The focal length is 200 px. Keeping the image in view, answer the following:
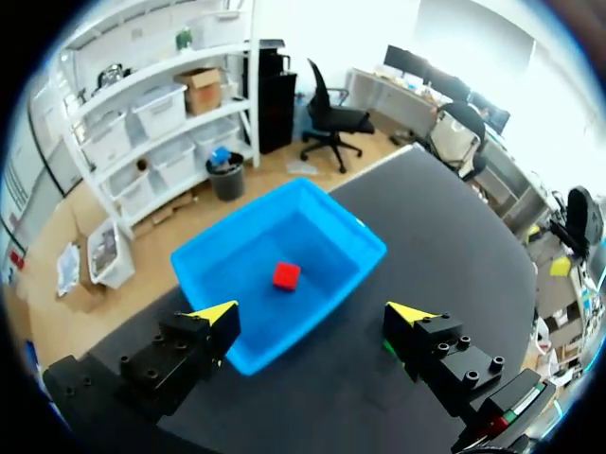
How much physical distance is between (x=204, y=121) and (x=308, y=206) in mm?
1025

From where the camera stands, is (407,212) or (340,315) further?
(407,212)

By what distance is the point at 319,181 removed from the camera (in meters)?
1.488

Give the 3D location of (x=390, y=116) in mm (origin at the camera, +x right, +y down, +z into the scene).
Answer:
(1183, -1724, 2473)

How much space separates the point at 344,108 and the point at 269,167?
0.739m

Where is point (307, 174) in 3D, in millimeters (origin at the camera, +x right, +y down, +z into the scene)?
(-34, -446, 1516)

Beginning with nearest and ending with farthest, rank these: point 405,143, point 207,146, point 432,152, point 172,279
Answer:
point 172,279
point 207,146
point 432,152
point 405,143

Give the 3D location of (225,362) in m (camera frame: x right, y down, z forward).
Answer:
(-0.111, 0.170, 0.201)

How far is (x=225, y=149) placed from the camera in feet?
3.659

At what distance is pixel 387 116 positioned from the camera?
2.518 metres

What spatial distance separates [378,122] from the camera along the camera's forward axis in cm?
241.1

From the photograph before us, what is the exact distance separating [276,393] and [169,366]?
0.216 meters

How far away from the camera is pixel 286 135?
1.603m

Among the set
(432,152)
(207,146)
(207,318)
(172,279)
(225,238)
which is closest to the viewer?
(207,318)

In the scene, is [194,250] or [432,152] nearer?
[194,250]

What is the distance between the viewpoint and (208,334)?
69 mm

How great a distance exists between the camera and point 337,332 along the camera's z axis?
0.246 m

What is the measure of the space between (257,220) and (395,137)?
7.871ft

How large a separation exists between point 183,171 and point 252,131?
1.772 ft

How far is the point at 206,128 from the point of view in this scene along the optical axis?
114.2 centimetres

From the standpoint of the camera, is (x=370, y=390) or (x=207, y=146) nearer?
(x=370, y=390)

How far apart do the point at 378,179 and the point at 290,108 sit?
1338 mm

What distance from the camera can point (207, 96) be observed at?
815 millimetres
